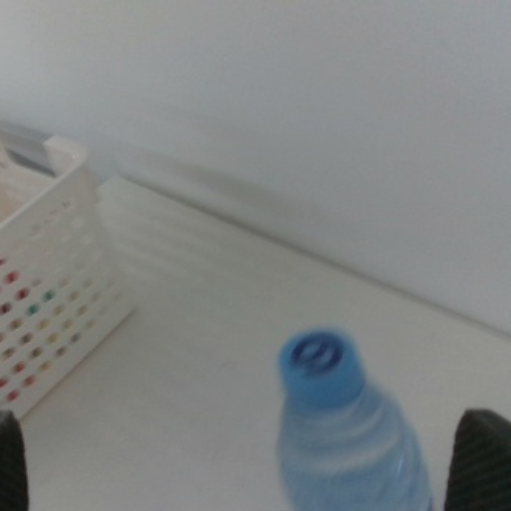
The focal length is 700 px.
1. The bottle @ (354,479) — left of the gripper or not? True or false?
false
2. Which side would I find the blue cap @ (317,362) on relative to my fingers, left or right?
right
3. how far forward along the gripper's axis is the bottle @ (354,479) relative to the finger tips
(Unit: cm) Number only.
13.1
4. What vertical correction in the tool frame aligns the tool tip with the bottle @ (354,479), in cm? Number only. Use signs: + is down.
9.5
